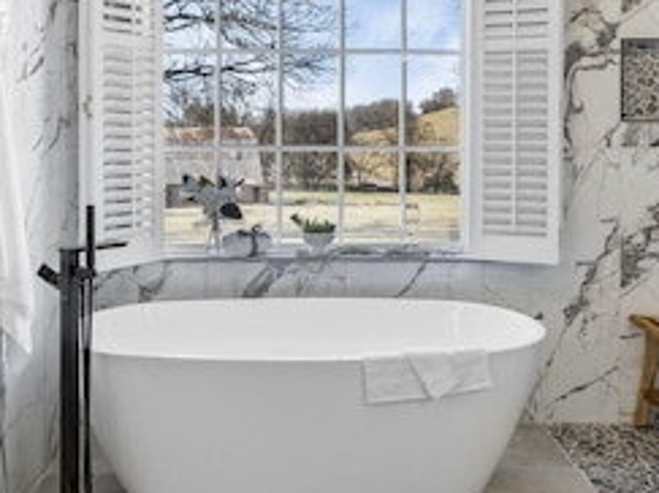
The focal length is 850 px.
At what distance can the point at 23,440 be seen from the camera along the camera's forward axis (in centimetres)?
293

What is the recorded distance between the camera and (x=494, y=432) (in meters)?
2.82

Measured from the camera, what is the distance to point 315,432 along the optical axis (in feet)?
8.72

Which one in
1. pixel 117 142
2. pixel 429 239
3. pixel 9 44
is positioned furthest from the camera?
pixel 429 239

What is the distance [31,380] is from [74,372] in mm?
430

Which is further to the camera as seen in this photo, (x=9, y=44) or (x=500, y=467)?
(x=500, y=467)

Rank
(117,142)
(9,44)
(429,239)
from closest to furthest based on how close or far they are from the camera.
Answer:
(9,44), (117,142), (429,239)

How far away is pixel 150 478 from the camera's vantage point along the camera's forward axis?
9.09 feet

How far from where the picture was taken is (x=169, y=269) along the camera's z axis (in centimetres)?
353

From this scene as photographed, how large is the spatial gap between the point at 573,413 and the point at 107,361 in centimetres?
201

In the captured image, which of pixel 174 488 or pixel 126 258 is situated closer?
pixel 174 488

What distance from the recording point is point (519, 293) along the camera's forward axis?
361 centimetres

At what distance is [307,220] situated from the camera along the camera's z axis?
11.7ft

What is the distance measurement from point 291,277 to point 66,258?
1.21 m

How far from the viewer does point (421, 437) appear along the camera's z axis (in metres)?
2.72

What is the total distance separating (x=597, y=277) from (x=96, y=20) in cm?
226

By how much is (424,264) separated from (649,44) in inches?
51.1

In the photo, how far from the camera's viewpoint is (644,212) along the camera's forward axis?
3557mm

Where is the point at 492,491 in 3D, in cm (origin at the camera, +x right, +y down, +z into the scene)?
(55, 81, 304)

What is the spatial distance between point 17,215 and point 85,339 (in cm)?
45

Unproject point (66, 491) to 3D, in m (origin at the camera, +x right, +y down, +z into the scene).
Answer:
(-0.77, 0.70, 2.58)

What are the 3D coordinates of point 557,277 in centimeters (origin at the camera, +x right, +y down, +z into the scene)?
(94, 11, 360)
